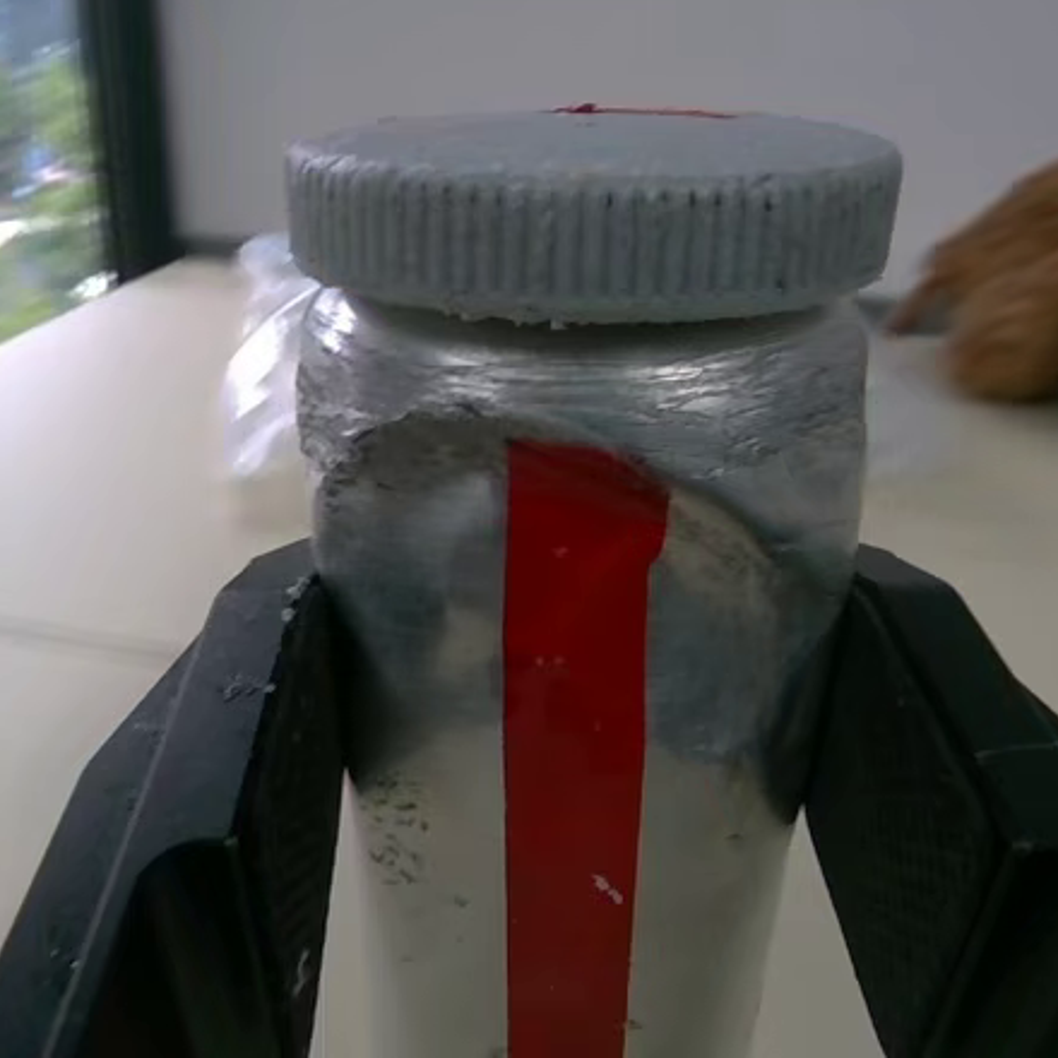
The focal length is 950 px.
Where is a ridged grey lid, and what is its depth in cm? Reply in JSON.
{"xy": [595, 210], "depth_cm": 5.8}
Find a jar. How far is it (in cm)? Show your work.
Location: (575, 700)
Opposite edges: (325, 584), (847, 584)
Apparent span = 847 − 325 = 522 px
Actual span ≈ 4.1 cm
Depth = focal length × actual span ÷ apparent span = 950 × 4.1 ÷ 522 = 7.5 cm
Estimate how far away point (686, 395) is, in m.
0.063
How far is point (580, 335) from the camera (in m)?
0.064
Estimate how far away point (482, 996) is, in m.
0.086
